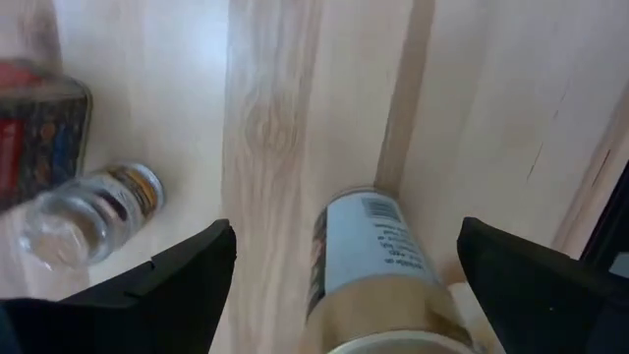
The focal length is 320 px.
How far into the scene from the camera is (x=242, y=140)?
19.5 cm

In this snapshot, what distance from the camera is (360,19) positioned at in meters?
0.173

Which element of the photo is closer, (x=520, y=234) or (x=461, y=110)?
(x=461, y=110)

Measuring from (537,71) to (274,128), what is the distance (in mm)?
158

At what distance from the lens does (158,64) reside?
178 mm

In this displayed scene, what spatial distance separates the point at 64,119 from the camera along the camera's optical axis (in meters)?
0.170

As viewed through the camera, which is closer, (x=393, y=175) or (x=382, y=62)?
(x=382, y=62)

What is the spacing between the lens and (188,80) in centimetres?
18.2

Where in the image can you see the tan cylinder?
[379,270]

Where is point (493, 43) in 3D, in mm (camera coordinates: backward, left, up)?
(-179, -100, 77)

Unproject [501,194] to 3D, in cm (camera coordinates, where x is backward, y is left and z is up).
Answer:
(-21.1, -12.3, -1.0)

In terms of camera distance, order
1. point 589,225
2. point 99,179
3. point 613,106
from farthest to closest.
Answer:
point 589,225, point 613,106, point 99,179

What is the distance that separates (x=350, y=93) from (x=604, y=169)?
175mm

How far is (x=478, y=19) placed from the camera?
0.573ft

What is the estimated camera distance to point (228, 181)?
0.669 feet

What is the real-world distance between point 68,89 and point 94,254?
9.1cm

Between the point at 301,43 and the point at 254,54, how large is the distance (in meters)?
0.027

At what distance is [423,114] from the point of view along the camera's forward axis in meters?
0.192
